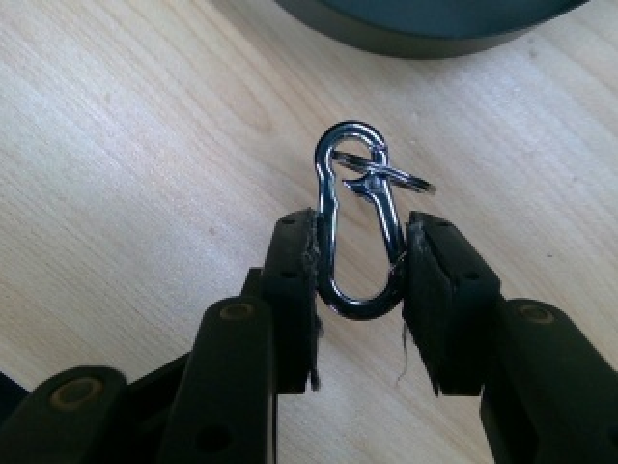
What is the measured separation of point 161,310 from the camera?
15.6cm

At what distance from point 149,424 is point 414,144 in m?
0.117

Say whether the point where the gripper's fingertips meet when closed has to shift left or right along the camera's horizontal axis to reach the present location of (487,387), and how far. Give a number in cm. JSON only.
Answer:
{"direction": "right", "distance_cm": 1.8}

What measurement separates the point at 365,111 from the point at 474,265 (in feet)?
0.270

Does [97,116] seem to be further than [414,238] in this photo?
Yes

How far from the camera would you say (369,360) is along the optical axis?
0.159 m

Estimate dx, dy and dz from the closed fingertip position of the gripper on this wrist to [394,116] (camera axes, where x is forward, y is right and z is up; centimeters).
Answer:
(3.0, 1.6, 4.6)

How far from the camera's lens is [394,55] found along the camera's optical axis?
13.4cm

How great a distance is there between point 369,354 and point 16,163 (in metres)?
0.142

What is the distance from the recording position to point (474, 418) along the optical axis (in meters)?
0.164

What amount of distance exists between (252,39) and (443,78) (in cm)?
6.5

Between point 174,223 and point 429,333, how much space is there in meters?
0.101

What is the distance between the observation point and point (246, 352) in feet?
0.205

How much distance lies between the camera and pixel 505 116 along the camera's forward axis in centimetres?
14.2

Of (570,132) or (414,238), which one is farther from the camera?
(570,132)

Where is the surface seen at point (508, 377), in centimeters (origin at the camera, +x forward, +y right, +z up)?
(6.3, 3.1, -2.2)

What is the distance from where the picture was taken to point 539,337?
0.206 ft

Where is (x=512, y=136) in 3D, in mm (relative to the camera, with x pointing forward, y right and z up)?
(143, 71, 33)

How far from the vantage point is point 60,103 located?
0.469ft

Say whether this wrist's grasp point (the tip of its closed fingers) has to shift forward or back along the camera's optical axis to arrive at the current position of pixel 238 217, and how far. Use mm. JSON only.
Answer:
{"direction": "forward", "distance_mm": 38}

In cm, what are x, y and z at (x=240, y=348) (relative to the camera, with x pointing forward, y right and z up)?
(6.3, -1.0, -1.8)

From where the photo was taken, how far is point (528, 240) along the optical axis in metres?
0.150

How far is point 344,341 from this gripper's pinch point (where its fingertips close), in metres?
0.058

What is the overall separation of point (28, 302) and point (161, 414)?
0.393 feet
